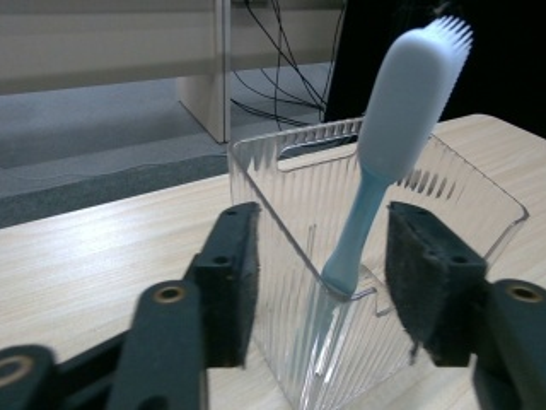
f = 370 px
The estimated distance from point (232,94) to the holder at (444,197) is 2.03m.
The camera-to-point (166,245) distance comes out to 0.28m.
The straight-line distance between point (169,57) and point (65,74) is 0.35m.
